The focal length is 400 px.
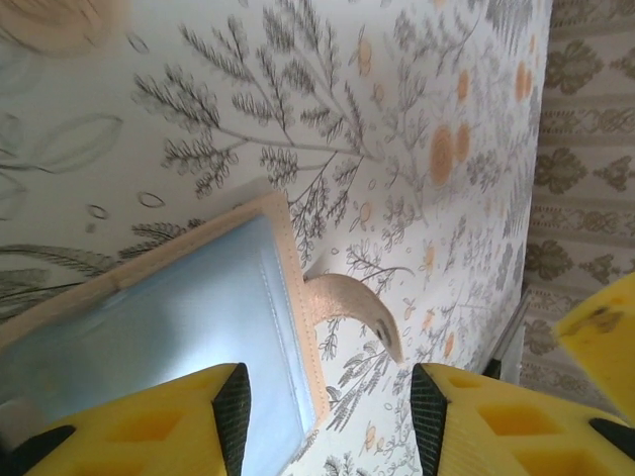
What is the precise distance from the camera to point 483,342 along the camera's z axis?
429mm

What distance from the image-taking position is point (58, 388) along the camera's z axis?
0.264 ft

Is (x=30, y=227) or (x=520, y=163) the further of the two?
(x=520, y=163)

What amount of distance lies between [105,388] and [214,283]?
0.121ft

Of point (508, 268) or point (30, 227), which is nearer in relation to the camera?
point (30, 227)

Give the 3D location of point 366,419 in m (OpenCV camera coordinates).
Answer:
(0.028, 0.102, 0.219)

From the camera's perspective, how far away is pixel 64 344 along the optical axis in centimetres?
8.1

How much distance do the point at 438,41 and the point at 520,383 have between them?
0.647 meters

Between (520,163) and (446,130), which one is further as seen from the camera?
(520,163)

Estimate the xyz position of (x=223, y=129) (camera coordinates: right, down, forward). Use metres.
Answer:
(-0.027, -0.031, 0.115)

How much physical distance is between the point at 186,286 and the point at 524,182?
0.478 metres

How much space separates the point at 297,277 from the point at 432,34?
16.2 cm

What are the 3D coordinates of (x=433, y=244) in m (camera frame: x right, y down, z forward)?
(0.077, 0.004, 0.262)

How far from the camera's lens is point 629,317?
0.115 meters

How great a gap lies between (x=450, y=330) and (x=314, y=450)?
18.1 centimetres

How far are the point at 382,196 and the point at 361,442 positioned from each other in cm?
13.6

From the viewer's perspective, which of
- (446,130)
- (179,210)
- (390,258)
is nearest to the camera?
(179,210)

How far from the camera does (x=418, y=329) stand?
0.262 m

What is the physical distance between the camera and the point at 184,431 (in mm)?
62

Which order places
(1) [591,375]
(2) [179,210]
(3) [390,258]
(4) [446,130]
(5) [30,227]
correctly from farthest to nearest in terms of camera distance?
(4) [446,130], (3) [390,258], (1) [591,375], (2) [179,210], (5) [30,227]

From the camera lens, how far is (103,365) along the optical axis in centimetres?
8.8

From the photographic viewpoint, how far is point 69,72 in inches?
3.22

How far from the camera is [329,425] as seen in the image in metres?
0.187
